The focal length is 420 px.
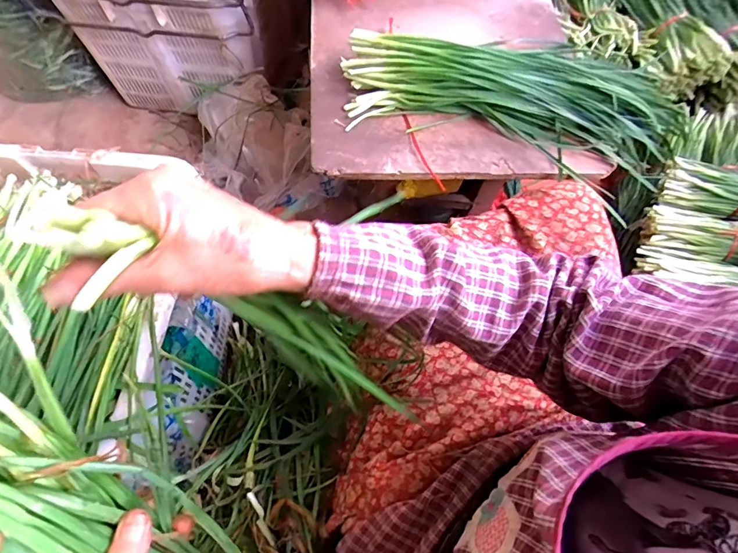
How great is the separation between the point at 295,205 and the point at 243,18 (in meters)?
0.423

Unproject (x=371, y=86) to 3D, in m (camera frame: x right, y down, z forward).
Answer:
(0.004, -0.288, 0.635)

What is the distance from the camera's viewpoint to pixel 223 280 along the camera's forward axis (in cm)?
22.6

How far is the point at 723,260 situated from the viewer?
0.808 meters

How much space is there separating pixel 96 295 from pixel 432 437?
1.139 ft

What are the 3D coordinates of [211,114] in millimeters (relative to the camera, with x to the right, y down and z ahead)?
(-401, -413, 1066)

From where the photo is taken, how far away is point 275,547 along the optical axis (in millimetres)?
463

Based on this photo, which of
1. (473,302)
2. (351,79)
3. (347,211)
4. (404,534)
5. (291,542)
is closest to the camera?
(473,302)

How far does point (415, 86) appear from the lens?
627 mm

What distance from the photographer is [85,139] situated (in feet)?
4.087

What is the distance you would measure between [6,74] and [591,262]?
5.233ft

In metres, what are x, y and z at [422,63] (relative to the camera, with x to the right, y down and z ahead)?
(0.079, -0.317, 0.623)

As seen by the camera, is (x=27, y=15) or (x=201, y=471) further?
(x=27, y=15)

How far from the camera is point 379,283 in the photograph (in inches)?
10.04

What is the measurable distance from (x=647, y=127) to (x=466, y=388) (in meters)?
0.596

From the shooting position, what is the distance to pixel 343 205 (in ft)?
3.482

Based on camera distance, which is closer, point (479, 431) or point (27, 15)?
point (479, 431)

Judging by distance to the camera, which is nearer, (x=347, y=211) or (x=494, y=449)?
(x=494, y=449)

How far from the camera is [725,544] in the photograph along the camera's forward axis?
0.561 ft

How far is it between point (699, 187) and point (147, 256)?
3.503 feet

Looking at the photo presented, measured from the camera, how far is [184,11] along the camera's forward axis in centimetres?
92.7

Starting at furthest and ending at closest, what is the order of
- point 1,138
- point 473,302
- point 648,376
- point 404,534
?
point 1,138 > point 404,534 > point 473,302 > point 648,376

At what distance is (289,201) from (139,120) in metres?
0.617
